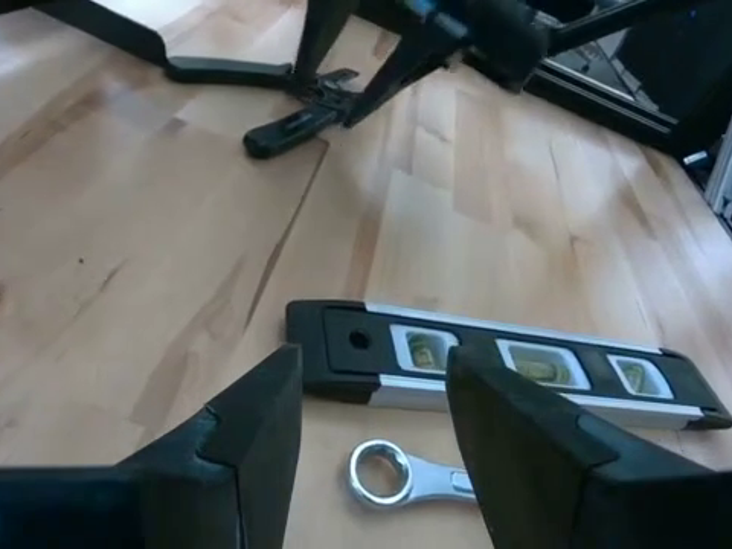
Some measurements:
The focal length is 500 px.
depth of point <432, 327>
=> 0.212 meters
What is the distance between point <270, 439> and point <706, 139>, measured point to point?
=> 0.643 meters
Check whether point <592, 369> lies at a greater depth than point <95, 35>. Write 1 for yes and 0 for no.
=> 0
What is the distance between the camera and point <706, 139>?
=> 0.560 meters
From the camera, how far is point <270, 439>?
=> 0.072 meters
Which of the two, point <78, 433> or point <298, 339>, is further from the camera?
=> point <298, 339>
